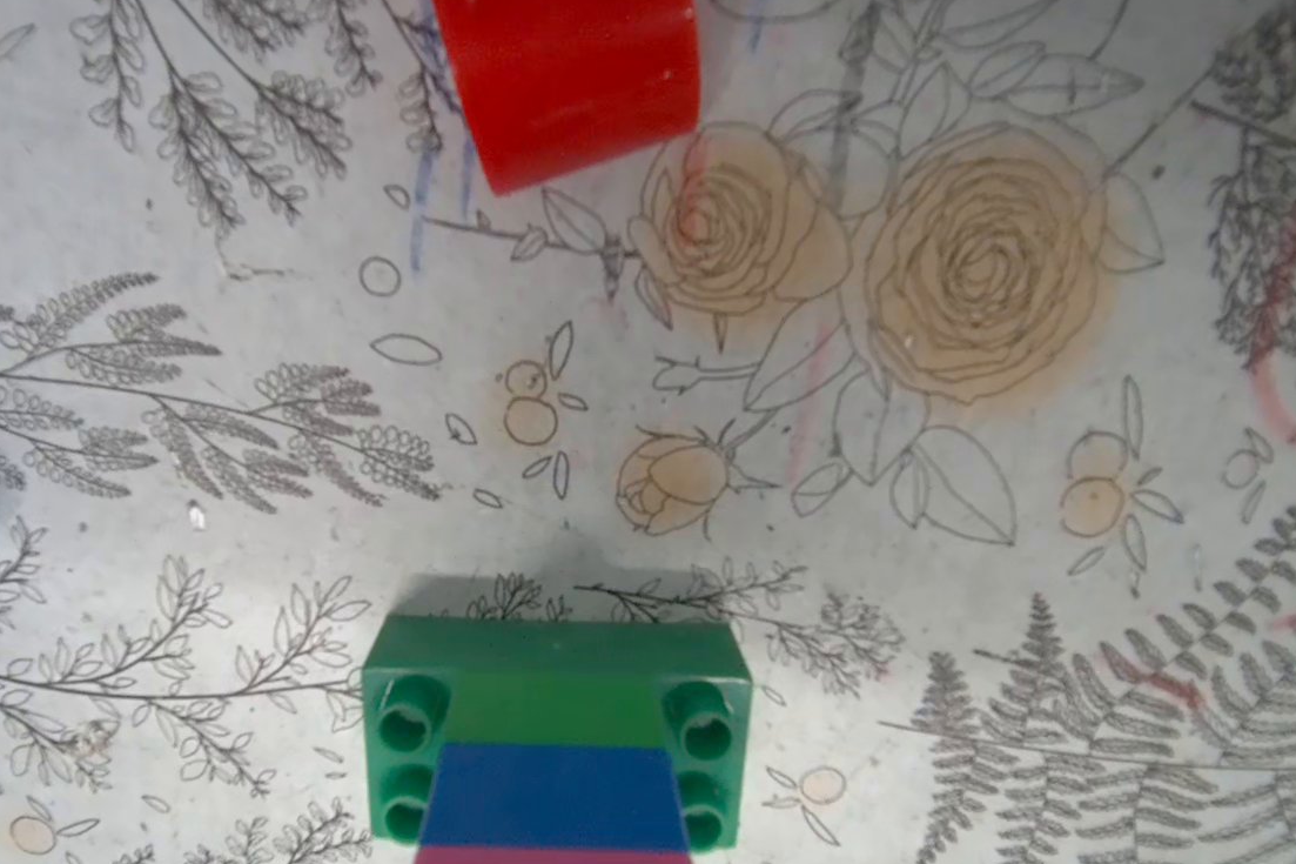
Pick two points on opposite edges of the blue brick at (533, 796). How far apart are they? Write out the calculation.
Physical size ≈ 3.0 cm
Opposite edges: (431, 794), (680, 800)
Size in pixels = √((680 − 431)² + (800 − 794)²) = 249 px
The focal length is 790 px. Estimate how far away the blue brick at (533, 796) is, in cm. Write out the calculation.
Distance = focal length × physical size ÷ size in pixels = 790 × 3.0 ÷ 249 = 9.5 cm
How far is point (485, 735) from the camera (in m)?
0.105
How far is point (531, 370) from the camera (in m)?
0.131
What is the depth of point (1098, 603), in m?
0.142
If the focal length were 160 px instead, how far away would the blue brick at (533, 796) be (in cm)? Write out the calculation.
Distance = focal length × physical size ÷ size in pixels = 160 × 3.0 ÷ 249 = 1.9 cm
